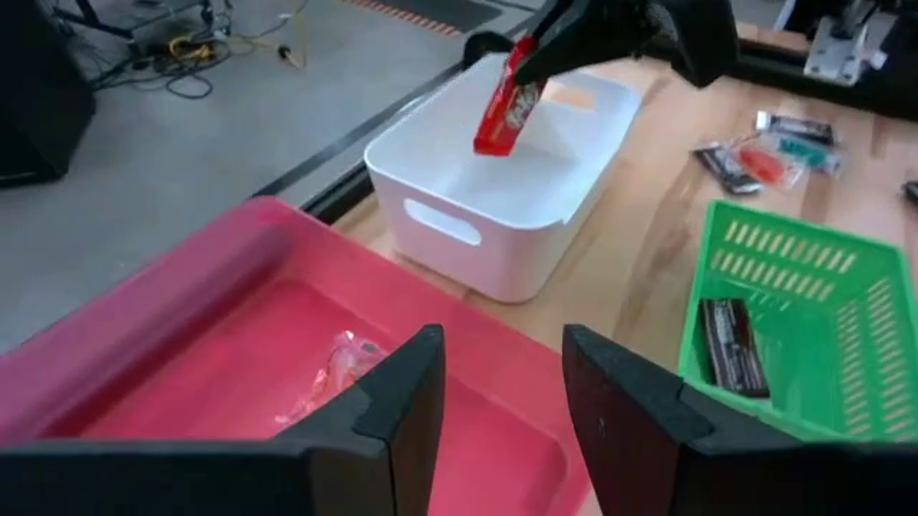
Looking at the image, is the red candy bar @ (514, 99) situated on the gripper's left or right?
Right.
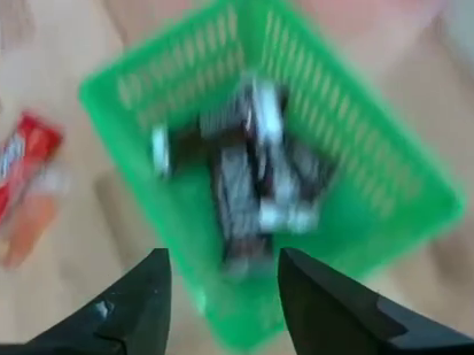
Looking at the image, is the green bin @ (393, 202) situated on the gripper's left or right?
Right.
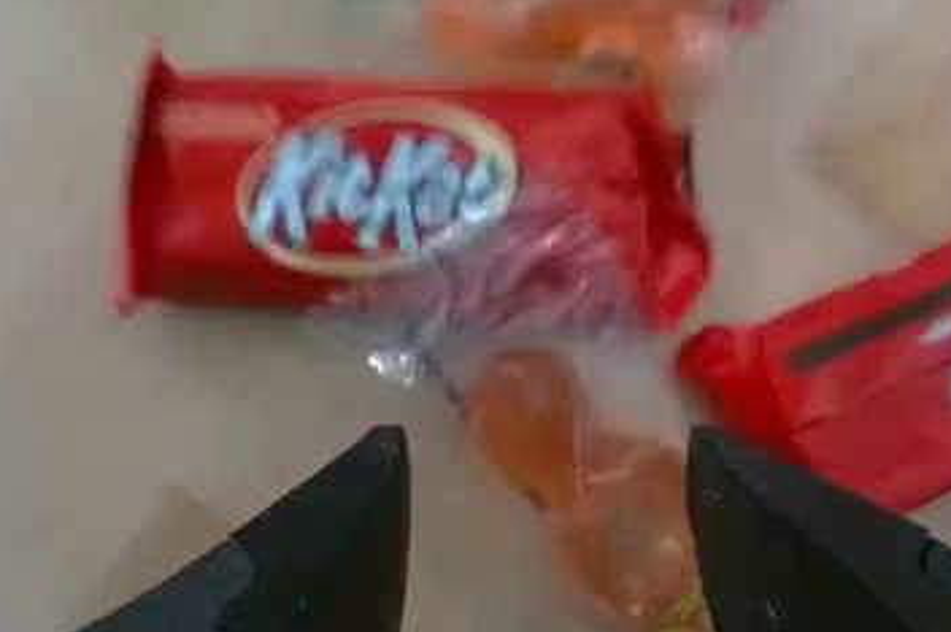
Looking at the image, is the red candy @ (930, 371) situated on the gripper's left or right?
Right.
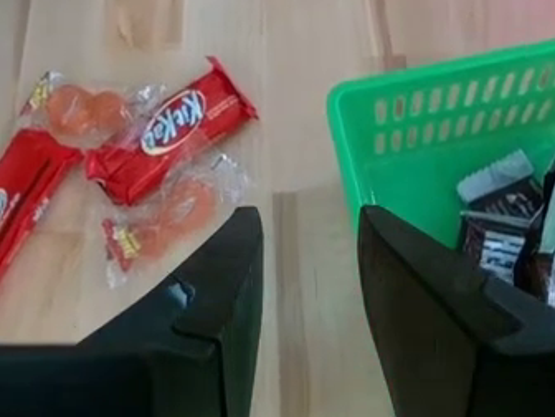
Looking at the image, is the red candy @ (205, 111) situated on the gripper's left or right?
Left.
